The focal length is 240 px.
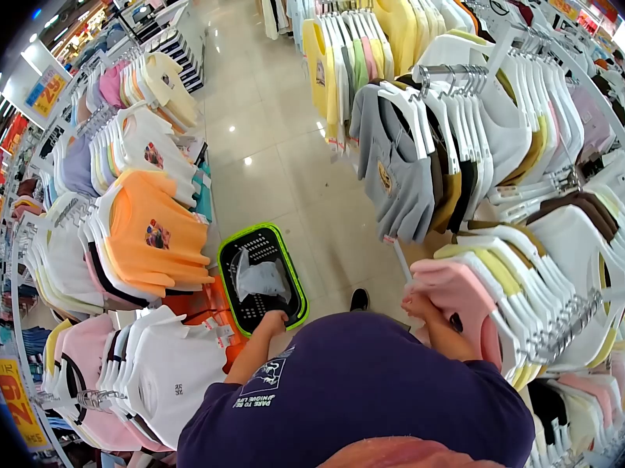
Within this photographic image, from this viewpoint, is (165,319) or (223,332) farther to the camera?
(223,332)

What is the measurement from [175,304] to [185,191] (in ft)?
1.931

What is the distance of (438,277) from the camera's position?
0.521 meters

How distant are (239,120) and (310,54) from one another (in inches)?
48.64

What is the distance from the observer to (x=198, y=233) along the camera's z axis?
3.584 feet

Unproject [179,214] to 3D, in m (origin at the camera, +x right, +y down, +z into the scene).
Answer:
(-0.601, -0.091, 0.959)

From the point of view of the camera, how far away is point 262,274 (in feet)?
4.111

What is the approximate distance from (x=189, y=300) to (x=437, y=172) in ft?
4.054

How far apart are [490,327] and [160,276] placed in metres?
0.946

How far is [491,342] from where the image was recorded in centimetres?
37.3

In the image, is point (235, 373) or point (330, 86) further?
point (330, 86)

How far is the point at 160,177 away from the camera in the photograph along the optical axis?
85.8 cm

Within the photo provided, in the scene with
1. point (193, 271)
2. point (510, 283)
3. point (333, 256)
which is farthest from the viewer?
point (333, 256)

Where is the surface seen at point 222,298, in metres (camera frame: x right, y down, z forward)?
(-0.520, 0.368, 1.272)

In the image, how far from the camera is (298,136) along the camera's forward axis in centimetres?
168.8

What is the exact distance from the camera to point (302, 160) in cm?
162.7

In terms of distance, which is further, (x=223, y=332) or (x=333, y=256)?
(x=333, y=256)

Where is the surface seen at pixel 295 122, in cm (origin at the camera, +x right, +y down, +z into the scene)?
(-14.6, -86.8, 172.2)

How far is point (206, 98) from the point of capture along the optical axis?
2.053m

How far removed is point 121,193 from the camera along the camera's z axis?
2.020ft

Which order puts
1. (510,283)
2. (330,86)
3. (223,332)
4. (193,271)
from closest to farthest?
(510,283)
(330,86)
(193,271)
(223,332)

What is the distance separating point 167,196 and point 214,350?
660 millimetres

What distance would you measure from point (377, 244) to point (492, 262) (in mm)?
1048
